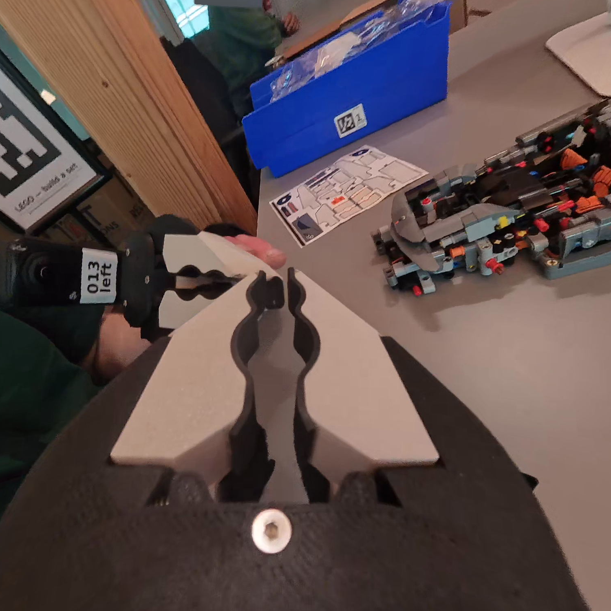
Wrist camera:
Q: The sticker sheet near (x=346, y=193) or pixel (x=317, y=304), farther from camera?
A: The sticker sheet near (x=346, y=193)
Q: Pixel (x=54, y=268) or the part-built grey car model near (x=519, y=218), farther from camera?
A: The part-built grey car model near (x=519, y=218)
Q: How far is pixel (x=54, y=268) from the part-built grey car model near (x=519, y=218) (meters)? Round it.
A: 0.31 m
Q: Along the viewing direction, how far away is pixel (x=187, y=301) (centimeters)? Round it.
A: 20 cm
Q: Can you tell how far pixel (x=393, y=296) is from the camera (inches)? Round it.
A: 11 in
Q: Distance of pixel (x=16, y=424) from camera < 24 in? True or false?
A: True
